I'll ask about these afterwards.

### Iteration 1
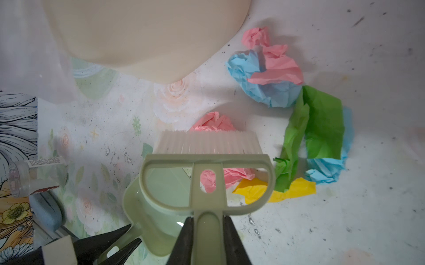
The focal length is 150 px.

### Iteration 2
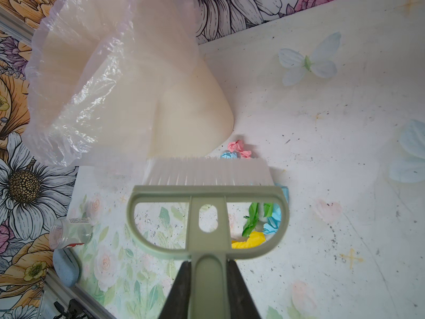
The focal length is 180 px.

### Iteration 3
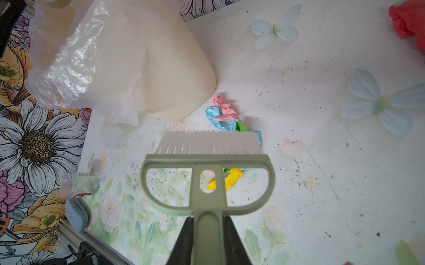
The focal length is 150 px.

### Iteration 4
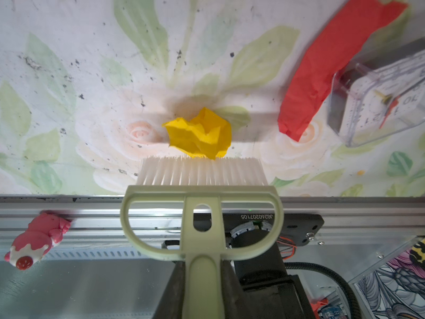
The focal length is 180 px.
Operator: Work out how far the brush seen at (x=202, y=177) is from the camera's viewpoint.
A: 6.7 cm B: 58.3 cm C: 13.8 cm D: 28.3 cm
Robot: C
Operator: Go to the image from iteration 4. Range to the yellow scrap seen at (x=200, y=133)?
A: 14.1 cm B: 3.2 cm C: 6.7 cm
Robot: A
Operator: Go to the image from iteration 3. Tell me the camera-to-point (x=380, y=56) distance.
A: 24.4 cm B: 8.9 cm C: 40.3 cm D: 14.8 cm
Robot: A
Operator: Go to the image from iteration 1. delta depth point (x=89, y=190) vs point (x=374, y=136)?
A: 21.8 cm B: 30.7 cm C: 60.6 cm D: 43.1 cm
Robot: A
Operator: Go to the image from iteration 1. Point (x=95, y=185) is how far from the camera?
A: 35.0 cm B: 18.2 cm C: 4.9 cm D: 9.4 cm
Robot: A
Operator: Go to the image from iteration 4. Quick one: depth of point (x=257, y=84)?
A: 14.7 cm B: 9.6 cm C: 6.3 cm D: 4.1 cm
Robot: A
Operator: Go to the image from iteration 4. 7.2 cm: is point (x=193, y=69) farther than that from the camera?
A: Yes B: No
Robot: A
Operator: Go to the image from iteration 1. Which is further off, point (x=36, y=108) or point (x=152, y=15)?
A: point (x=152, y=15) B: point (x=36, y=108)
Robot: B
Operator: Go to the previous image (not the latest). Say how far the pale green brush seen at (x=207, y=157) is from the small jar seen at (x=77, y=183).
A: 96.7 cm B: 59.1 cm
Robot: B
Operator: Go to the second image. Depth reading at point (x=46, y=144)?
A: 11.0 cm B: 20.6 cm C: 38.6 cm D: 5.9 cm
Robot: B
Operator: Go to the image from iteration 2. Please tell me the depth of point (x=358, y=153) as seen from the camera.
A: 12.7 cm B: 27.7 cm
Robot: B
